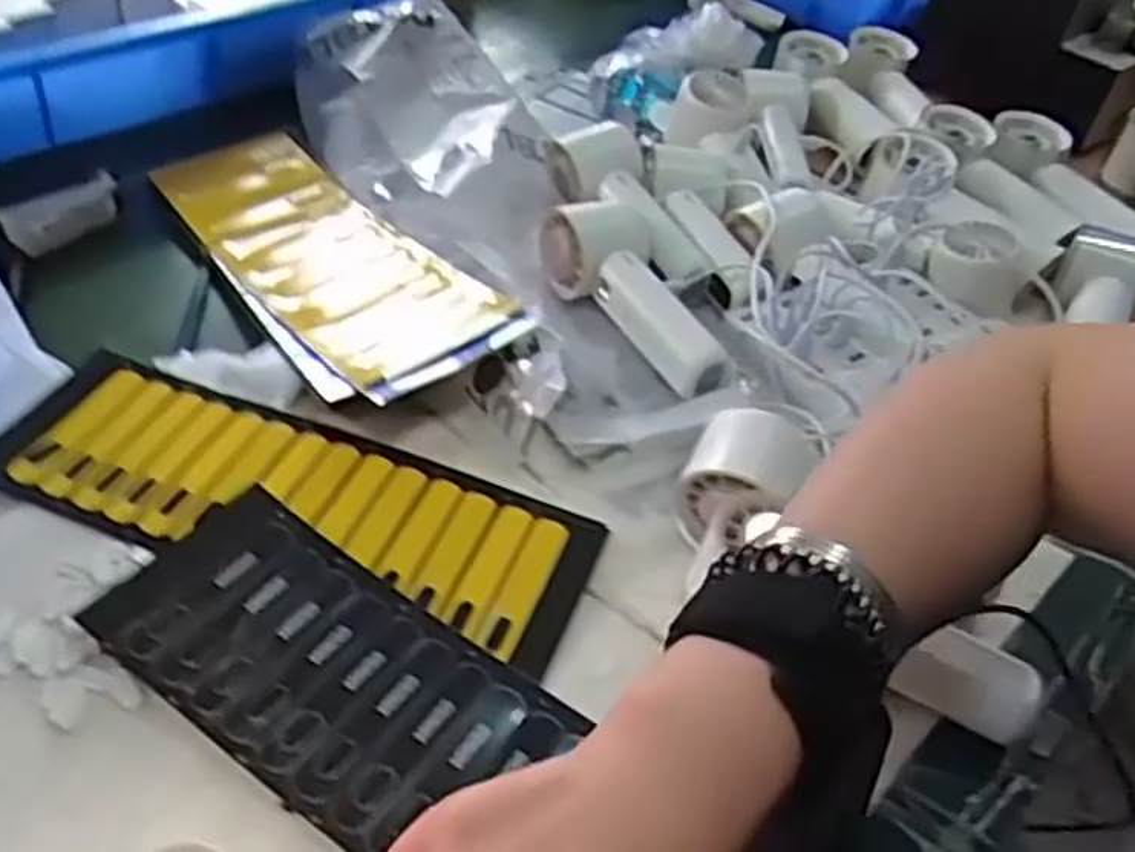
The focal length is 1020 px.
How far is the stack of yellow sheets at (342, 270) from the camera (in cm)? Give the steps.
Edge pixels: (165, 166), (453, 373)
Physical span ≈ 22.3 cm
Span in pixels = √((453 − 165)² + (373 − 166)²) = 355 px
Distance = focal length × physical span / span in pixels = 1020 × 22.3 / 355 = 64.1 cm
